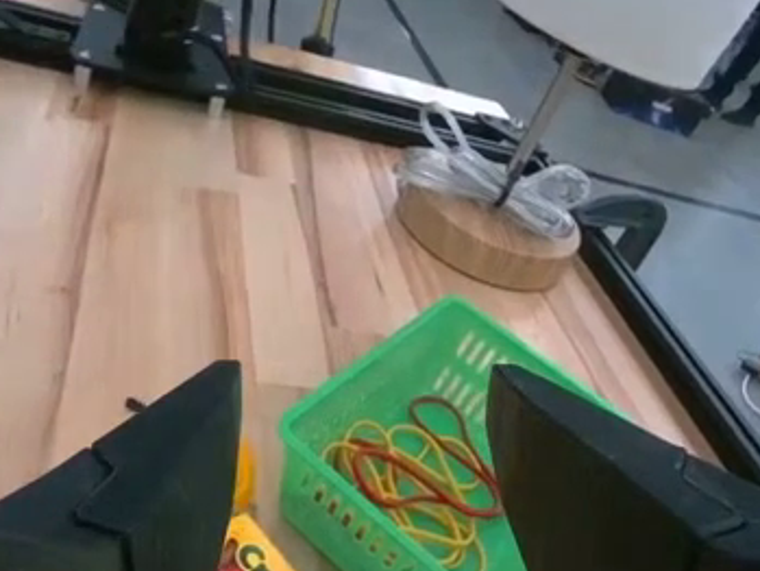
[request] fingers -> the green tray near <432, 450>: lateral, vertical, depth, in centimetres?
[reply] 4.9 right; 15.6 down; 20.7 forward
